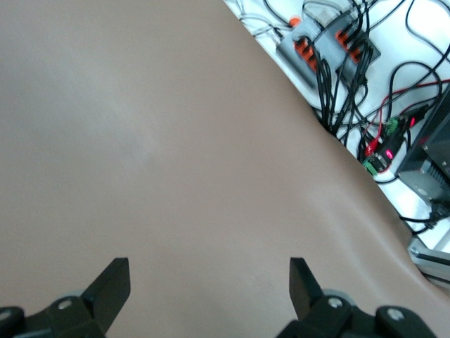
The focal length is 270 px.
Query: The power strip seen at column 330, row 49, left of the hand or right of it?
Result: right
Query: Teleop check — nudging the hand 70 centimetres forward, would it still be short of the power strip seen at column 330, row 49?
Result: No
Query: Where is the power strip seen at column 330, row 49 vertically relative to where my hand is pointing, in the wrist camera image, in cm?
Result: up 24.4
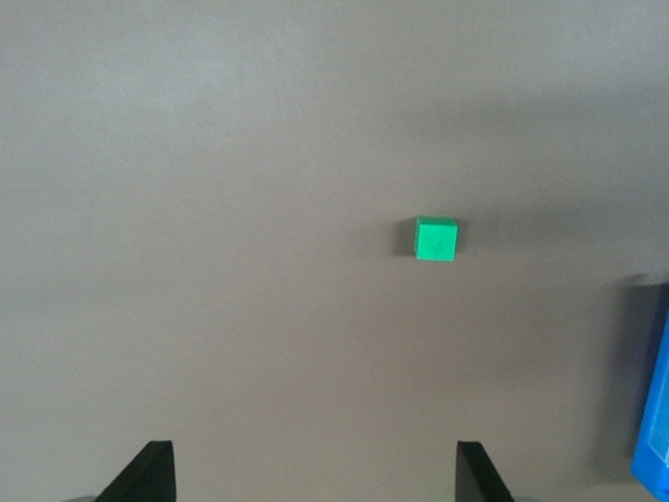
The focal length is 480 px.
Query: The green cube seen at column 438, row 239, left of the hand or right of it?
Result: right
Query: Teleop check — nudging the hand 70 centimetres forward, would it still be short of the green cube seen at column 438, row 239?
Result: No
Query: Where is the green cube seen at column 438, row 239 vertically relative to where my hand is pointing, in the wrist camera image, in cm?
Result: up 8.7
